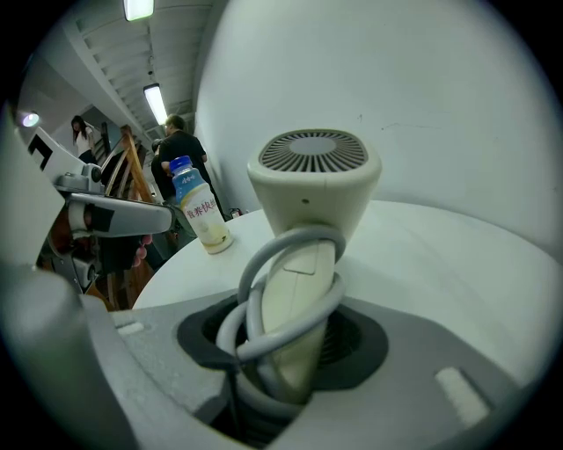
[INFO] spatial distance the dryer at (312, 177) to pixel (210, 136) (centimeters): 210.6
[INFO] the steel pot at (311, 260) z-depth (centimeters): not found
